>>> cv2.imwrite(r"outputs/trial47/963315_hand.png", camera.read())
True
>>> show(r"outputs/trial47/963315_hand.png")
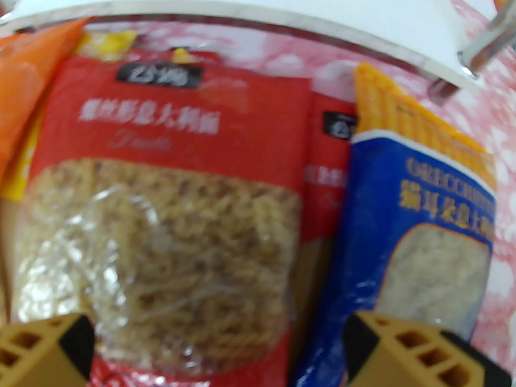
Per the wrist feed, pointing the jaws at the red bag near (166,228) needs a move up.
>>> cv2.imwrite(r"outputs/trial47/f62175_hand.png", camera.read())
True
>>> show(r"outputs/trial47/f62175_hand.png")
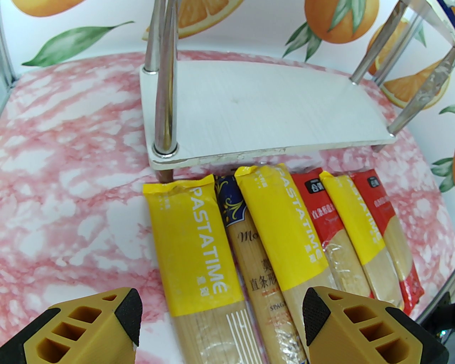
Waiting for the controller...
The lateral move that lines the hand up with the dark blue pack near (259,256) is five centimetres right.
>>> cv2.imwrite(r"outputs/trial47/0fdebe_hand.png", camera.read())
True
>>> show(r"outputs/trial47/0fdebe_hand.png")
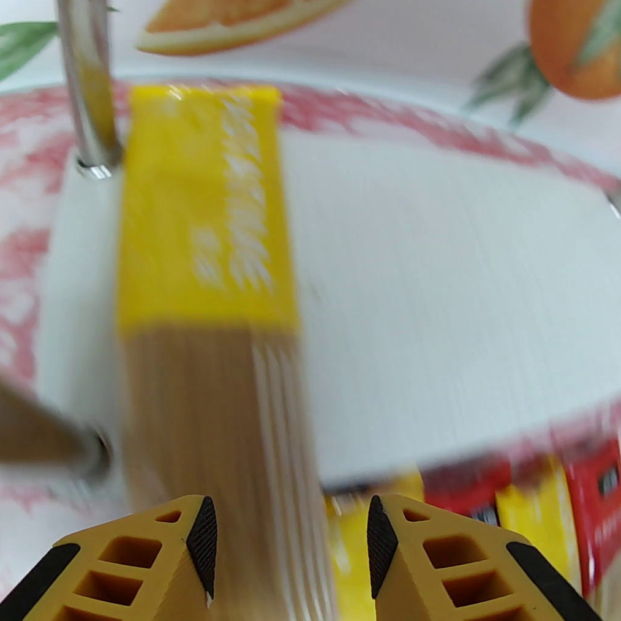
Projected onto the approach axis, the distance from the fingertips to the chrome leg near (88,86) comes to twelve centimetres.
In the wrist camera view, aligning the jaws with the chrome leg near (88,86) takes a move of eight centimetres left and ten centimetres up.
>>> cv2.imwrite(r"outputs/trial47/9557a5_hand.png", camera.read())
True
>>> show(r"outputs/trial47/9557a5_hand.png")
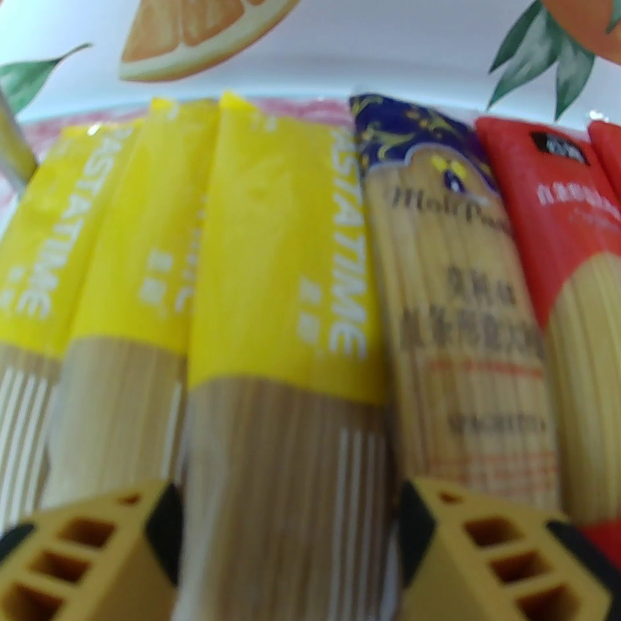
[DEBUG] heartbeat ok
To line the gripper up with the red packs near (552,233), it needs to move eleven centimetres right.
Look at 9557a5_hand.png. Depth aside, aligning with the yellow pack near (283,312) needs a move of zero centimetres left and one centimetre up.
